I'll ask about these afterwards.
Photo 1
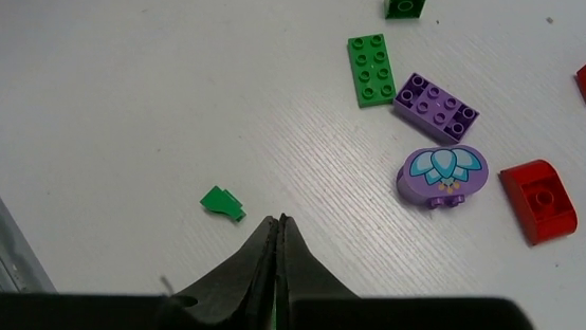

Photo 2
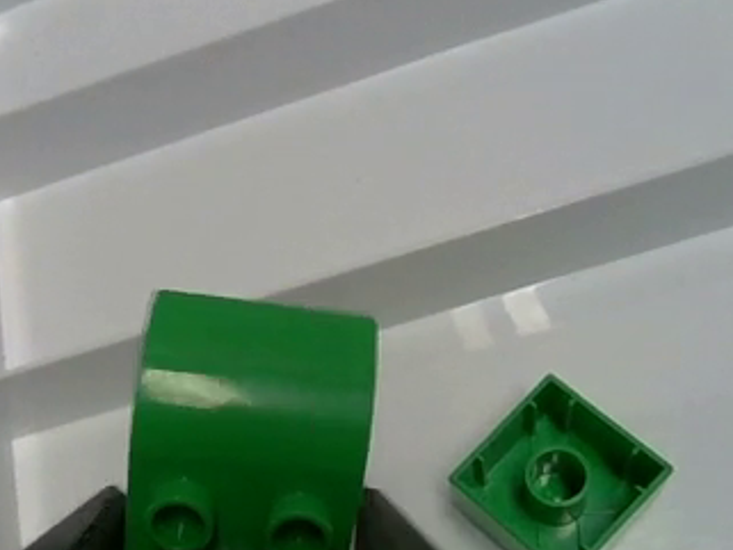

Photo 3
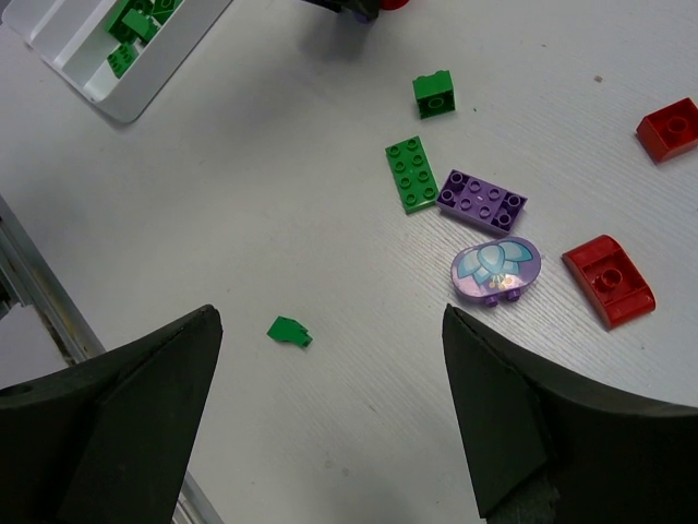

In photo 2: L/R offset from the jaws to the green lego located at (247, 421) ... 0.2 centimetres right.
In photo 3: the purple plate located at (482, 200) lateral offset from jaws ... 11.0 centimetres right.
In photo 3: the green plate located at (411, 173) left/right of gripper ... Right.
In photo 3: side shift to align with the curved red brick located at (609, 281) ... 19.0 centimetres right.
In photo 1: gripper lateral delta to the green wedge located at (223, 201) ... 5.3 centimetres left.
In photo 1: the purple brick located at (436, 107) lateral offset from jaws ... 11.9 centimetres right.
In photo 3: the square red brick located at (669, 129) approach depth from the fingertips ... 18.9 centimetres.
